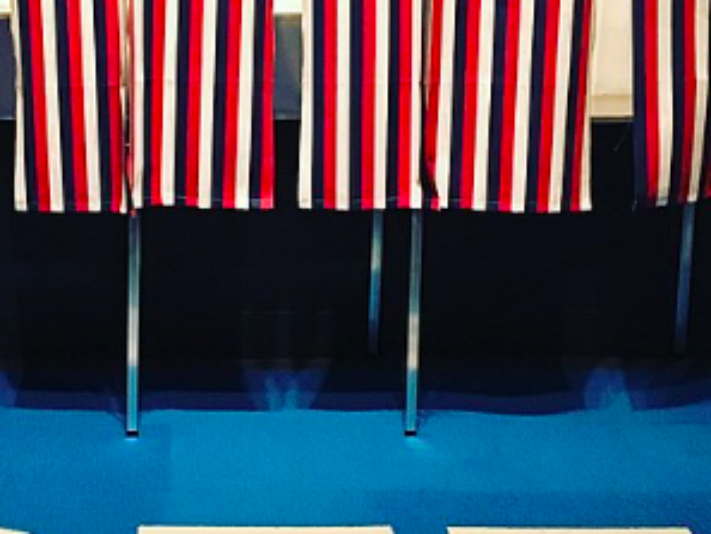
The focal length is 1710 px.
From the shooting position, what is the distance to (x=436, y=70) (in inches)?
172

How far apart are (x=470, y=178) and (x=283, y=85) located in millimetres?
560

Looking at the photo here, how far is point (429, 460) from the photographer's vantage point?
4.41 m

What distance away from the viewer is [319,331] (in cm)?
522

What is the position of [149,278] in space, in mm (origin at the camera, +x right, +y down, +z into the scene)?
(-619, 37, 5140)

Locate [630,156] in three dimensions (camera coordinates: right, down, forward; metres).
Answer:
(0.82, -0.33, 5.20)

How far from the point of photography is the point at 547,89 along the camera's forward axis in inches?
173

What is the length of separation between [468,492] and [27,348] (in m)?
1.59

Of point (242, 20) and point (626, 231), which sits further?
point (626, 231)

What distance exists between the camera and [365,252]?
17.0 feet

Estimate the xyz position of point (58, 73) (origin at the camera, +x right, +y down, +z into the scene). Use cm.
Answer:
(-75, -49, 427)

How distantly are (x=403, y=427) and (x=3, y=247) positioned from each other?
1.35m

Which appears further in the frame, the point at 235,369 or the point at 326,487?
the point at 235,369

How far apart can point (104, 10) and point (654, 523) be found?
5.94 feet

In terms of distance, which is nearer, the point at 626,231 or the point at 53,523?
the point at 53,523

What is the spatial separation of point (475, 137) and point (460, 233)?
862 mm

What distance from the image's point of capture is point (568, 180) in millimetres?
4473

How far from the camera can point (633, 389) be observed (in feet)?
16.6

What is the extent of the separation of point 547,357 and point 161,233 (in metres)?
1.23

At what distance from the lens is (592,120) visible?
494cm

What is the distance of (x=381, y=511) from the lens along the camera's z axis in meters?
4.08
